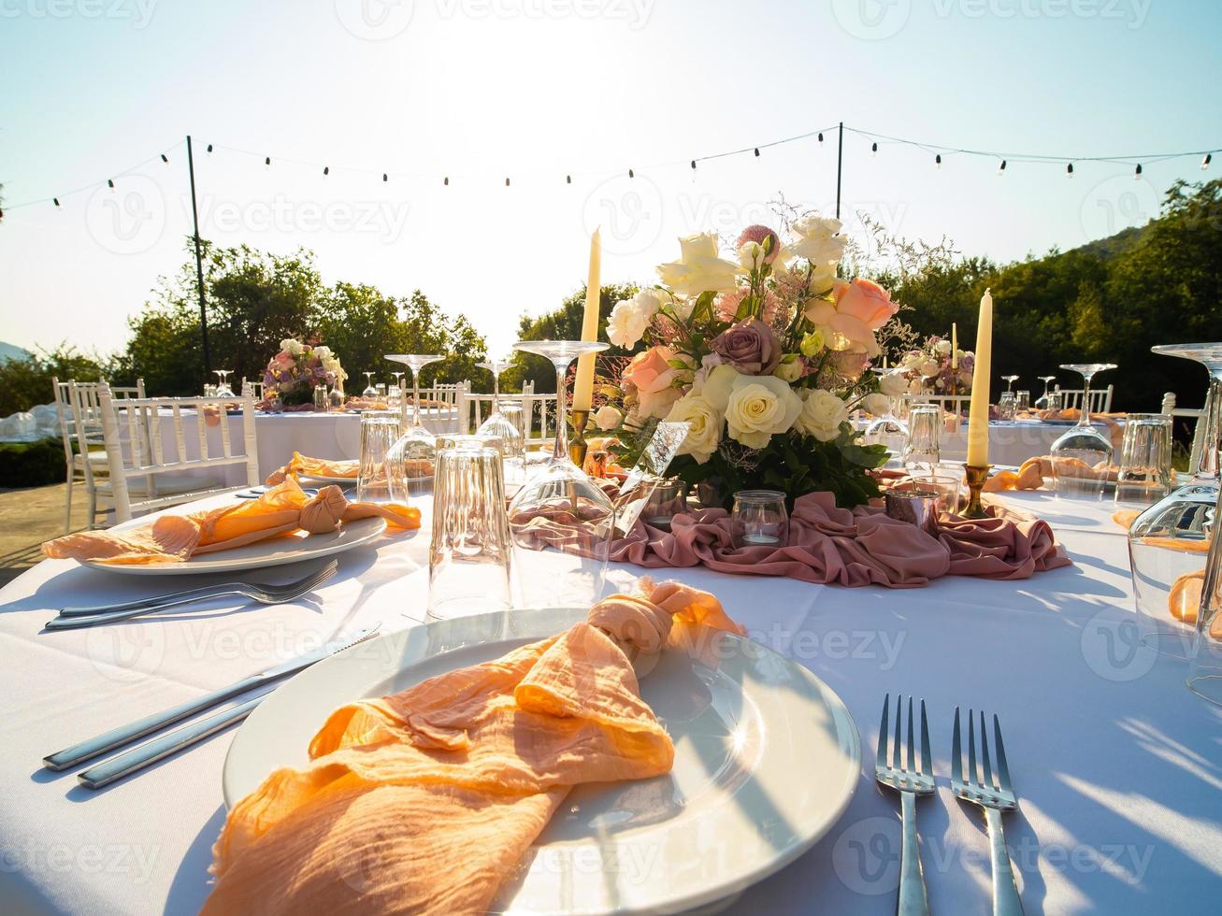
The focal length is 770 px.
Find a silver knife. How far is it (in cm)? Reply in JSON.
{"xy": [192, 708], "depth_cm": 40.7}
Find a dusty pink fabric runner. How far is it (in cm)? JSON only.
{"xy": [831, 548], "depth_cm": 63.1}
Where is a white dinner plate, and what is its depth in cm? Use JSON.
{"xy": [258, 550], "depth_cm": 67.2}
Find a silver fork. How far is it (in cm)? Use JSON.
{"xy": [192, 596], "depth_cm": 57.0}
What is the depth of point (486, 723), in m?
0.344
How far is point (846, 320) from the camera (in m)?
0.704
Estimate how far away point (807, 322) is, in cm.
72.8
